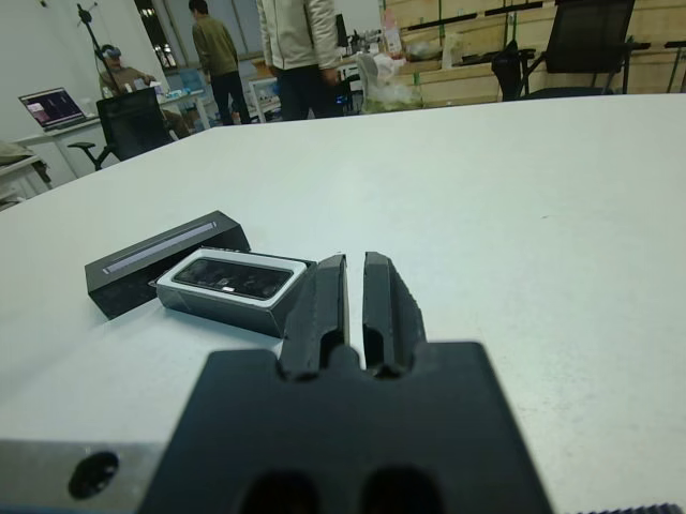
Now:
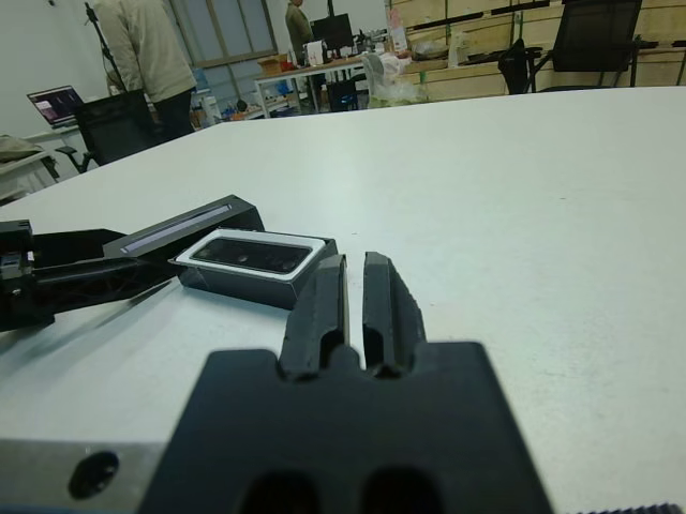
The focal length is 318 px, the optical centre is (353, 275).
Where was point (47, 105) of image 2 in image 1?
[39, 107]
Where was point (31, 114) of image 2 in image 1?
[23, 116]
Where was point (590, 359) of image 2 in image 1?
[563, 393]
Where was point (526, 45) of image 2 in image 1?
[520, 46]
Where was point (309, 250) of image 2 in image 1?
[290, 273]
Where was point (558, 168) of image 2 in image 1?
[544, 183]
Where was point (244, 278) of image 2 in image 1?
[225, 304]
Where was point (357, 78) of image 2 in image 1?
[352, 79]
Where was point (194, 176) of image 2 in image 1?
[183, 185]
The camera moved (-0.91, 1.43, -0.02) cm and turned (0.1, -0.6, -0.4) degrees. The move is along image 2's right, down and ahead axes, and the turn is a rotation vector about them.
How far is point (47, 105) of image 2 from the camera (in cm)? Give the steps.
In image 1: (39, 107)
Lens distortion: too large to triangulate
Estimated depth ~ 207.4 cm
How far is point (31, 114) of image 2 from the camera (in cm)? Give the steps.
In image 1: (23, 116)
Lens distortion: too large to triangulate
Estimated depth ~ 240.4 cm
